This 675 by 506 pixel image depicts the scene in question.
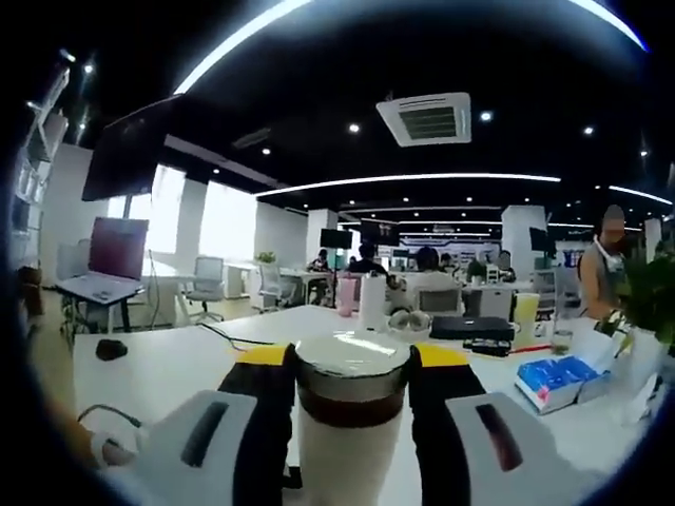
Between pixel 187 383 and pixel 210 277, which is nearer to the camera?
pixel 187 383

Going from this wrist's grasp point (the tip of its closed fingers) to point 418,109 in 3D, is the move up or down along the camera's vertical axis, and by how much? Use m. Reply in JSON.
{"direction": "up", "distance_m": 1.498}

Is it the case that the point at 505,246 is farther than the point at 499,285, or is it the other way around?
the point at 505,246

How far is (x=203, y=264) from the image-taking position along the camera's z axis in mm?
2581

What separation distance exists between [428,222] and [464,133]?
10.115ft

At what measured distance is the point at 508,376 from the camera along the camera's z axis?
1.165ft

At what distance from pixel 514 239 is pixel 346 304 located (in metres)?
4.67

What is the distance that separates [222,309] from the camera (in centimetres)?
293.9

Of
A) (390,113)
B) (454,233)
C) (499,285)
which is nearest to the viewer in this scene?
(390,113)

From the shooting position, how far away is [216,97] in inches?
80.61

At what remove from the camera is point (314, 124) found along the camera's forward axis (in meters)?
2.84

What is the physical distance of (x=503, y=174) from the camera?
3129 millimetres

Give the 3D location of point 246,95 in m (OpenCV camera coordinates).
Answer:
(-1.294, -1.907, 2.119)

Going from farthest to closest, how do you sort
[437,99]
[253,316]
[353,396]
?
[437,99], [253,316], [353,396]

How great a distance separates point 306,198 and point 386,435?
593.1 centimetres

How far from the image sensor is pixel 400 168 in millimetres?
3924

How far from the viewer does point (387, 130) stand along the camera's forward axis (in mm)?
2841

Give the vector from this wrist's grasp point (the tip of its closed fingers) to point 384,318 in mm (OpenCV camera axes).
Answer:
(126, 224, 695)

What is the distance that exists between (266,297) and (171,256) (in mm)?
2176

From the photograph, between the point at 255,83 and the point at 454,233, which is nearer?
the point at 255,83

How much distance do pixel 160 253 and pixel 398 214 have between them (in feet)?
17.34

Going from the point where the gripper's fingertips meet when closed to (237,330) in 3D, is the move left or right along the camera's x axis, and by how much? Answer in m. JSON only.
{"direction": "left", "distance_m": 0.385}

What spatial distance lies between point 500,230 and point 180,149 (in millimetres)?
6946

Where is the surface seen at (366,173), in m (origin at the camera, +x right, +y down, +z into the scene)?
(0.354, -1.466, 4.313)

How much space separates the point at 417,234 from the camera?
511.7 centimetres

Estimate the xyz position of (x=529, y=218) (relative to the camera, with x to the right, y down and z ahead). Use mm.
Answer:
(4131, -631, 3828)

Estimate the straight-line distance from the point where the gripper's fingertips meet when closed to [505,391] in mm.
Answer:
435
